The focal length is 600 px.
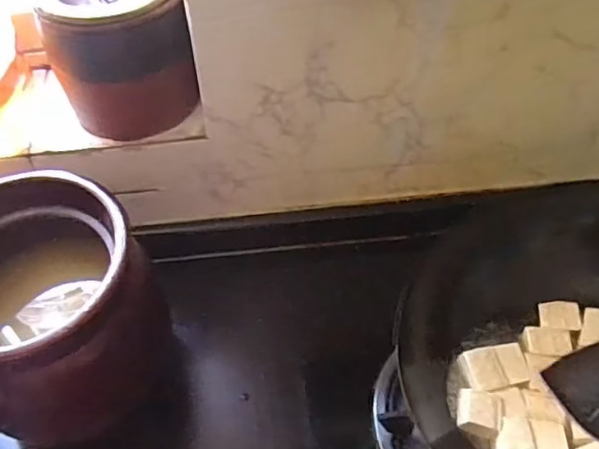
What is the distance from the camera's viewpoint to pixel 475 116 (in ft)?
2.143

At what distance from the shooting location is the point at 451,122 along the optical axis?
25.81 inches

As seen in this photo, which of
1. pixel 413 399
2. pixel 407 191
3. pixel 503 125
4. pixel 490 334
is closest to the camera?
pixel 413 399

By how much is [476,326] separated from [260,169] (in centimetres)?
27.7

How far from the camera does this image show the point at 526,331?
1.961 feet

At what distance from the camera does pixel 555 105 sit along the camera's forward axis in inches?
25.80

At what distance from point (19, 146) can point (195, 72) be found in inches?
8.30

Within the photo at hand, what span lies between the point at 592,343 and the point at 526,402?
0.292 feet

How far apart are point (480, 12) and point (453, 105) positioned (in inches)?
4.05

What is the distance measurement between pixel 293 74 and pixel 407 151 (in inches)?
6.74

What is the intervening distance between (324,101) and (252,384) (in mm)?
306

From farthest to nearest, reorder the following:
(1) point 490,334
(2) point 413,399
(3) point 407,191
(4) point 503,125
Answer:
1. (3) point 407,191
2. (4) point 503,125
3. (1) point 490,334
4. (2) point 413,399

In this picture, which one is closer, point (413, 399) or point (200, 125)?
point (413, 399)

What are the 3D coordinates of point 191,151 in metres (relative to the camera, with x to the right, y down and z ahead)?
(-0.117, -0.078, 0.639)

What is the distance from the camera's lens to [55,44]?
53.9cm

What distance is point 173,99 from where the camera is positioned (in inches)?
23.21

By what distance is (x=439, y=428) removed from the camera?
0.515 m

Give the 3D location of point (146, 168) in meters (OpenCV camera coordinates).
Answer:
(-0.167, -0.061, 0.641)

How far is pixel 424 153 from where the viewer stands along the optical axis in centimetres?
68.6

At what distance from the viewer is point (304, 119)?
0.620 metres

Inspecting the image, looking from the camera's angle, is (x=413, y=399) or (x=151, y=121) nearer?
(x=413, y=399)

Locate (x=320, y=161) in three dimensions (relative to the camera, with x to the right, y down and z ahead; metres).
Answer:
(0.020, -0.070, 0.673)

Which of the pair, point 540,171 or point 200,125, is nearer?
point 200,125
